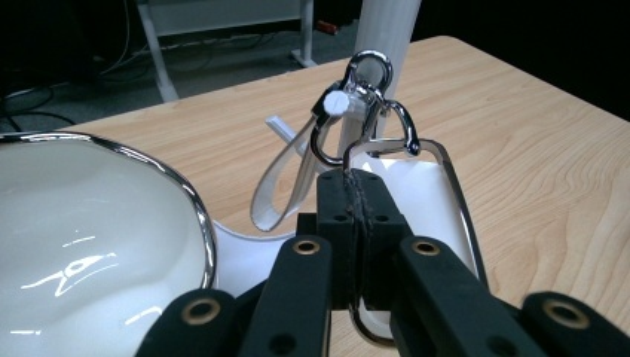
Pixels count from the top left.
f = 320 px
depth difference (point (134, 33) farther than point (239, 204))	137.4cm
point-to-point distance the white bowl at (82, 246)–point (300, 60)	176.2cm
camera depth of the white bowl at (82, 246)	18.1cm
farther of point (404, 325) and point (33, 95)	point (33, 95)
